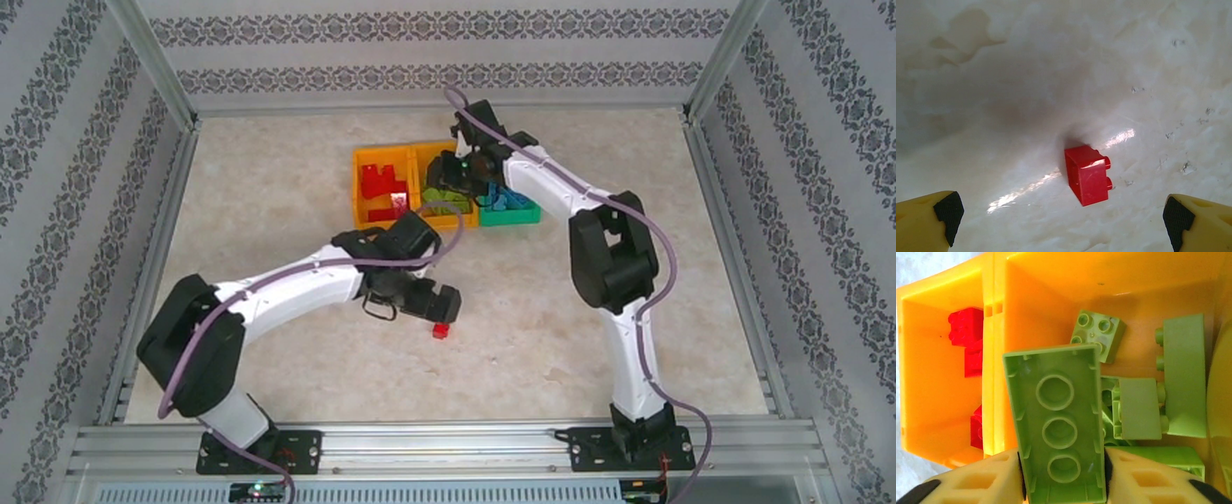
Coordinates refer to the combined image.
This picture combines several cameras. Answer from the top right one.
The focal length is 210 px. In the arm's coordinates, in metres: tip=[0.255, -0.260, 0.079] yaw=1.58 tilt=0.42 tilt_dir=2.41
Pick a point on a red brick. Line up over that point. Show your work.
Red brick: pixel (1087, 175)
Going straight down, the gripper lands at: (1037, 160)
Gap right in the image ≈ 0.027 m
Gap up in the image ≈ -0.002 m
Image right, in the arm's axes = (cos(yaw), sin(yaw)) = (cos(1.58), sin(1.58)) = (-0.009, 1.000)
Image up, in the arm's axes = (-sin(yaw), cos(yaw)) = (-1.000, -0.009)
Move = gap right * image right + gap up * image up = 0.027 * (-0.009, 1.000) + (-0.002) * (-1.000, -0.009) = (0.002, 0.027) m
New position = tip + move = (0.255, -0.260) + (0.002, 0.027) = (0.257, -0.233) m
Distance to move = sqrt(0.002^2 + 0.027^2) = 0.027 m
Lined up before moving (within 0.02 m)? 0.027 >= 0.02, so no
